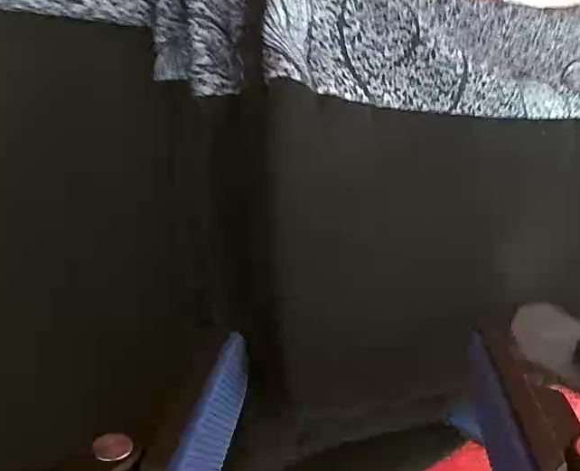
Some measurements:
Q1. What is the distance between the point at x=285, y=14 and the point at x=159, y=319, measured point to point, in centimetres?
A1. About 9.0 cm.

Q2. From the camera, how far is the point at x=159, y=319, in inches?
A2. About 5.7 in from the camera.

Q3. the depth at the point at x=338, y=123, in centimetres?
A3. Depth: 15.0 cm.

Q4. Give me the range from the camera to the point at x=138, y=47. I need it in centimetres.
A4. Somewhere near 14.5 cm.

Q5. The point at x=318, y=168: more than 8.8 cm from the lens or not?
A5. Yes

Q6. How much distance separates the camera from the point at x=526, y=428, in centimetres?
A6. I'd say 8.2 cm.

